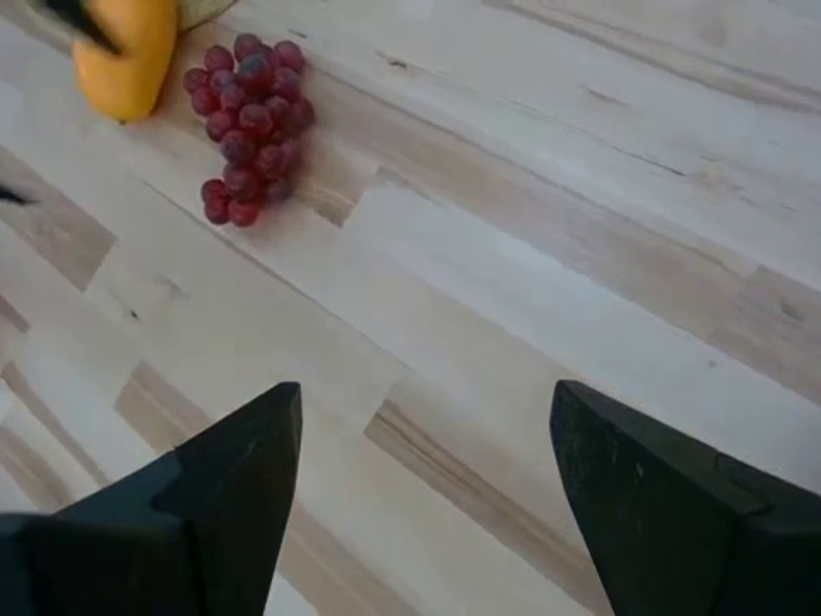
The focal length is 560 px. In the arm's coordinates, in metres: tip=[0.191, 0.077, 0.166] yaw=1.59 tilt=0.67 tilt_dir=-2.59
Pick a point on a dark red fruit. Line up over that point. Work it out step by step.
Dark red fruit: at (218, 57)
Where the gripper would land: (538, 421)
Offset right in the picture ≈ -0.177 m
Offset up in the picture ≈ 0.219 m
Picture right, in the arm's axes = (cos(yaw), sin(yaw)) = (cos(1.59), sin(1.59)) = (-0.019, 1.000)
Picture up, in the arm's axes = (-sin(yaw), cos(yaw)) = (-1.000, -0.019)
Move = offset right × picture right + offset up × picture up = -0.177 × (-0.019, 1.000) + 0.219 × (-1.000, -0.019) = (-0.216, -0.181) m
Goal = tip + move = (0.191, 0.077) + (-0.216, -0.181) = (-0.025, -0.104) m
Length of the move = √((-0.216)² + (-0.181)²) = 0.282 m
Lined up before the move (within 0.02 m)? 0.282 ≥ 0.02, so no
